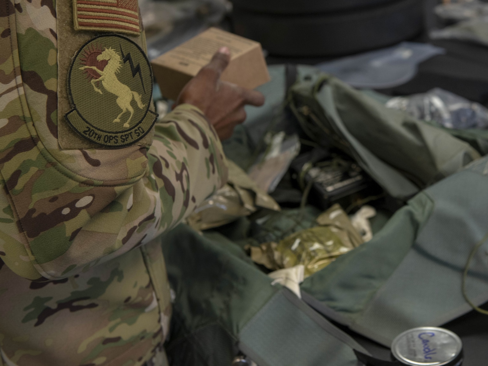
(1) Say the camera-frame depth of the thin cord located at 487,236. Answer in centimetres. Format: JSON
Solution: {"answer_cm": 91.8}
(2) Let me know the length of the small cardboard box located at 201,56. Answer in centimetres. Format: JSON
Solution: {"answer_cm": 13.2}
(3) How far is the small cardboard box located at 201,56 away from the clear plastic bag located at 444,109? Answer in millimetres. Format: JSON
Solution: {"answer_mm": 374}
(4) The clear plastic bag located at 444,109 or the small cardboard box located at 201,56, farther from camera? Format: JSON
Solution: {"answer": "clear plastic bag"}
